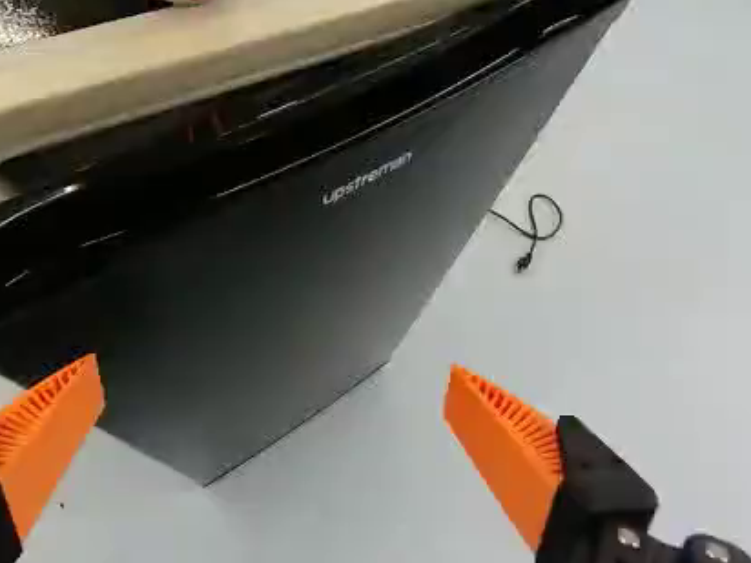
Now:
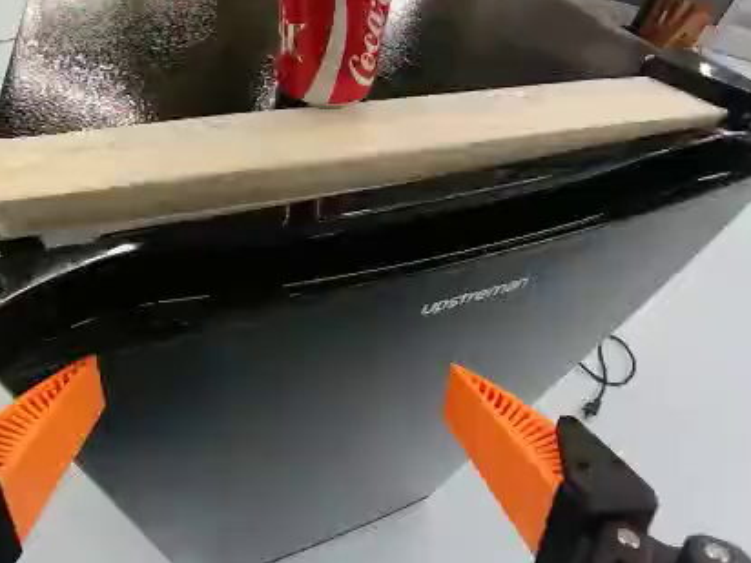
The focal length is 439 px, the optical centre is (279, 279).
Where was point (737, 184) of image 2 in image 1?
[582, 27]
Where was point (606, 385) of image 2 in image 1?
[536, 240]
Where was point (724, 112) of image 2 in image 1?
out of view
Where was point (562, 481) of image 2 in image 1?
on the gripper
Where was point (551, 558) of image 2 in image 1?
on the gripper
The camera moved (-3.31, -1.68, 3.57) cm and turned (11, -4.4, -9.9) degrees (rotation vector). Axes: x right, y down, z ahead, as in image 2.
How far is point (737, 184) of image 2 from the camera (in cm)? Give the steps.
Match in image 1: (582, 27)
Lens distortion: too large to triangulate
Estimated depth: about 26.6 cm
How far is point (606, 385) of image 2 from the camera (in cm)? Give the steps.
Match in image 1: (536, 240)
Lens distortion: small
Without the rotation = (536, 240) rotated by (-11, 4.4, 9.9) degrees = (582, 375)
Parallax in x = 582 - 606 = -24 px
Pixels from centre = 582 - 279 = 303 px
Depth = (focal length * move right - pixels from centre * move ahead) / parallax = (439 * (-3.31) - 303 * 3.57) / (-24) = (-1453.09 - 1081.71) / (-24) = -2534.8 / (-24) = 105.6 cm
